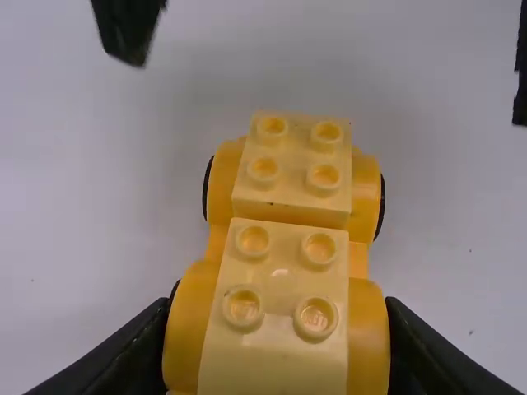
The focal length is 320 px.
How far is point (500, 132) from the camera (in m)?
0.160
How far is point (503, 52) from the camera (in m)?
0.196
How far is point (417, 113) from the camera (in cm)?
16.6
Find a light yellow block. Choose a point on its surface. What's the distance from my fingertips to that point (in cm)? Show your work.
Where the fingertips would meet: pixel (272, 317), depth ≈ 9.5 cm
Light yellow block: pixel (277, 335), depth ≈ 7.0 cm
Ahead = object depth - fingertip depth = 7.0 - 9.5 = -2.5 cm
Right of the fingertips ≈ 0.1 cm
Down from the fingertips ≈ -0.5 cm
Distance = √(ahead² + right² + down²) = √((-2.5)² + 0.1² + (-0.5)²) = 2.6 cm
